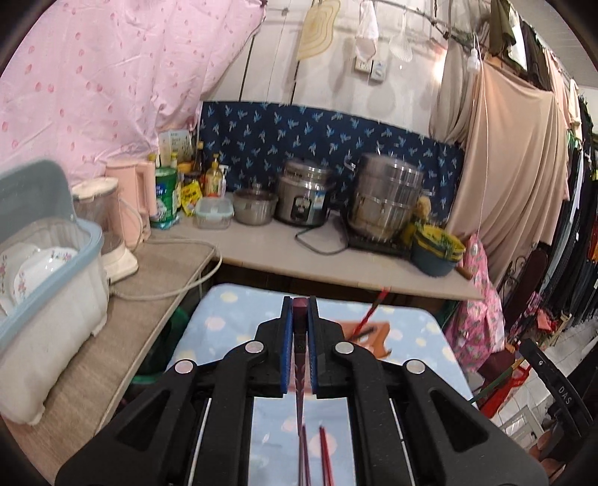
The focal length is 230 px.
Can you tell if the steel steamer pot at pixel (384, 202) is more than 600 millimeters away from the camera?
Yes
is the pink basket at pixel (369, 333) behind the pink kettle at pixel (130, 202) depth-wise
No
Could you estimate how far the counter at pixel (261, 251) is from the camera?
About 748 millimeters
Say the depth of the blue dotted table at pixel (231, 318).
About 508 millimeters
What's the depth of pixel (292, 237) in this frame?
About 883 millimeters
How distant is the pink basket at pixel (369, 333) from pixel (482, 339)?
About 904 millimeters
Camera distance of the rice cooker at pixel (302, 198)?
About 898 millimeters
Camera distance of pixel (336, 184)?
About 1160 millimeters
